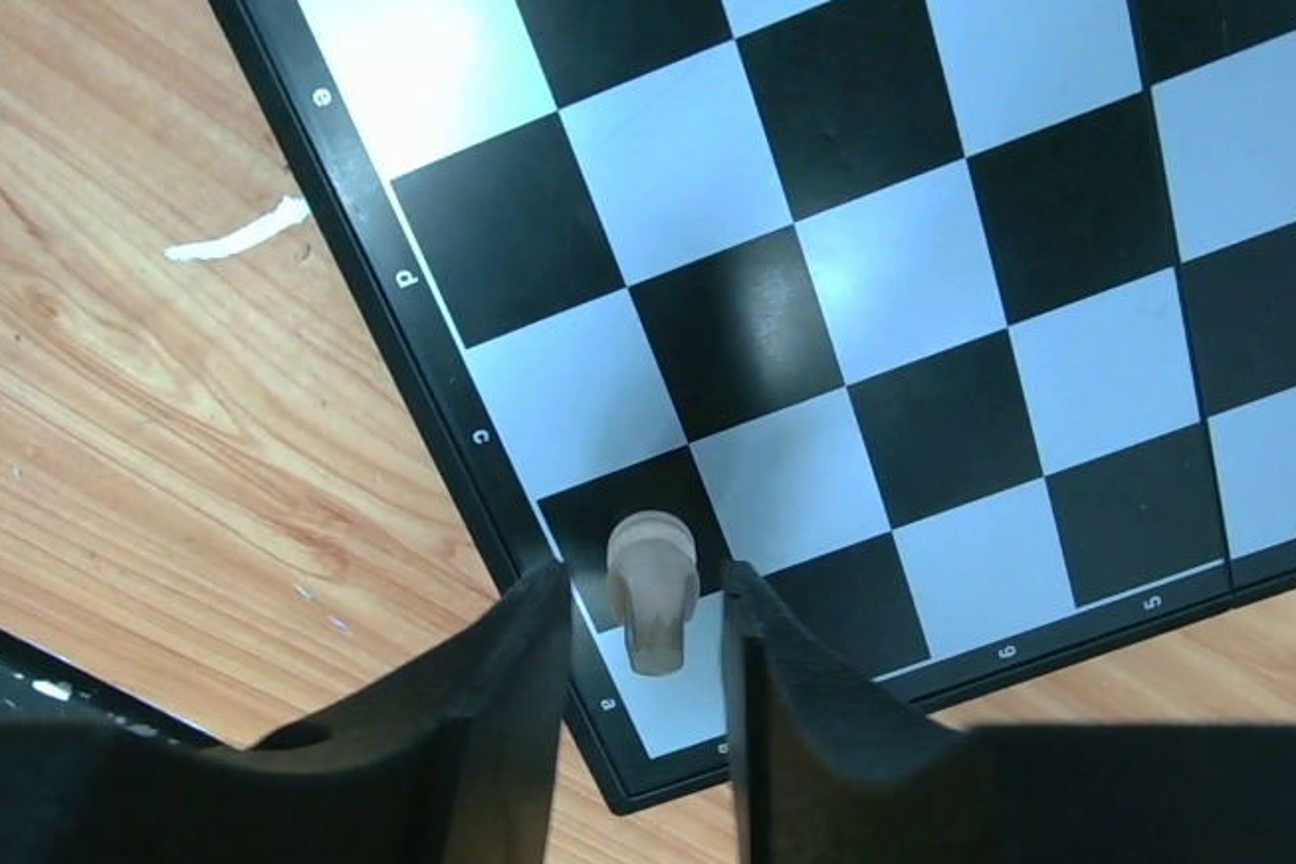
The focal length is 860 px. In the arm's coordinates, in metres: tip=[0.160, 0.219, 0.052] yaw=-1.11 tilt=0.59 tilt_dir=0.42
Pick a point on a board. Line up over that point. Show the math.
Board: at (1005, 296)
Going straight down, the gripper lands at: (645, 572)
Offset right in the picture ≈ 0.067 m
Offset up in the picture ≈ 0.047 m
Picture right, in the arm's axes = (cos(yaw), sin(yaw)) = (cos(-1.11), sin(-1.11)) = (0.445, -0.896)
Picture up, in the arm's axes = (-sin(yaw), cos(yaw)) = (0.896, 0.445)
Move = offset right × picture right + offset up × picture up = 0.067 × (0.445, -0.896) + 0.047 × (0.896, 0.445) = (0.072, -0.039) m
Target = tip + move = (0.160, 0.219) + (0.072, -0.039) = (0.232, 0.180) m
Length of the move = √(0.072² + (-0.039)²) = 0.082 m
Already lined up (within 0.02 m)? 0.082 ≥ 0.02, so no
